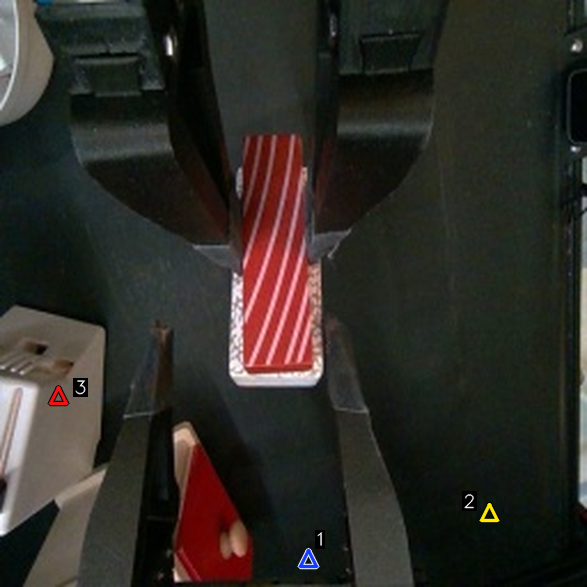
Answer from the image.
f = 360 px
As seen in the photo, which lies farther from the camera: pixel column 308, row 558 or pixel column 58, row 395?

pixel column 308, row 558

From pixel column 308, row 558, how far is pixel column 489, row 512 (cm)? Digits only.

21.3

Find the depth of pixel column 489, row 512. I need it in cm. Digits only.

41.3

